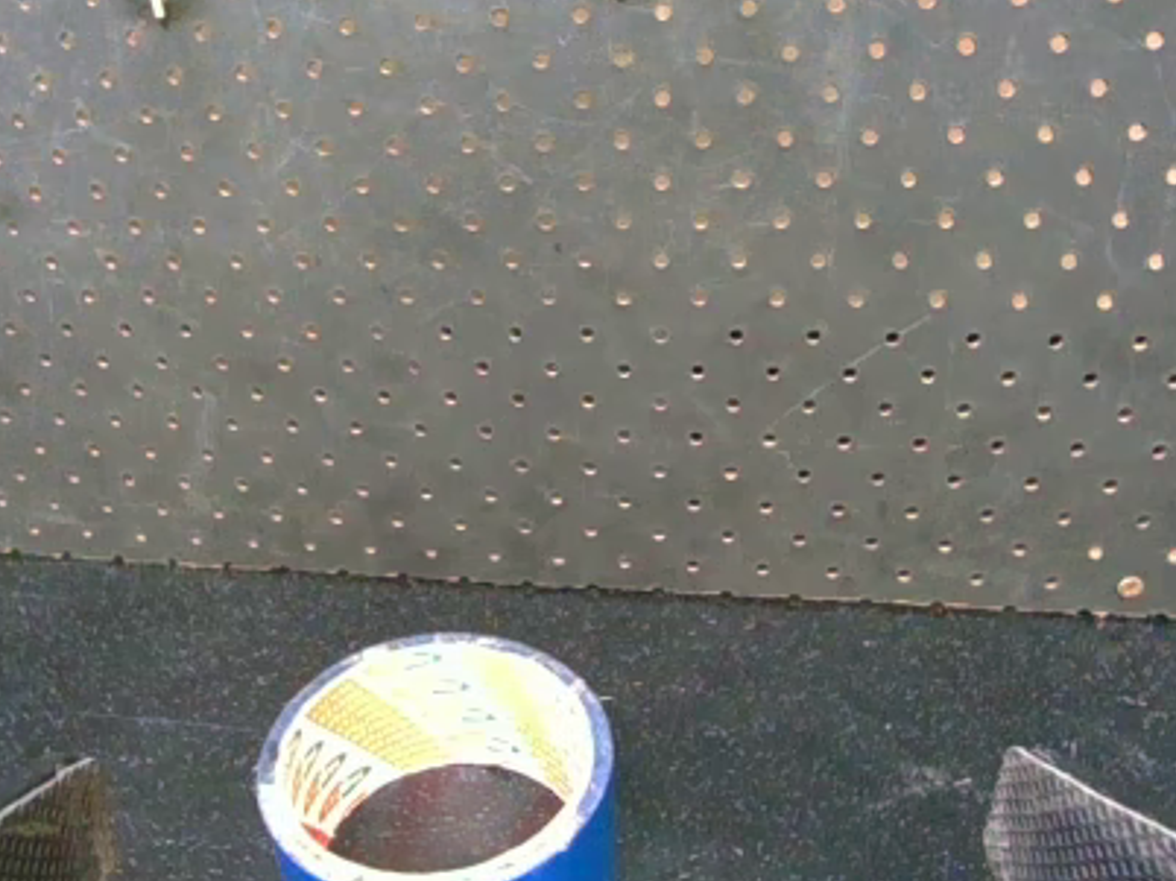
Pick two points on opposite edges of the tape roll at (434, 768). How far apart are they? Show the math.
Actual size ≈ 8.5 cm
Edge pixels: (261, 813), (612, 813)
Apparent size = 612 - 261 = 351 px
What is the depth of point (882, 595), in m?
0.357
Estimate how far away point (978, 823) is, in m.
0.275
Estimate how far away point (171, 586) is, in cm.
39.8
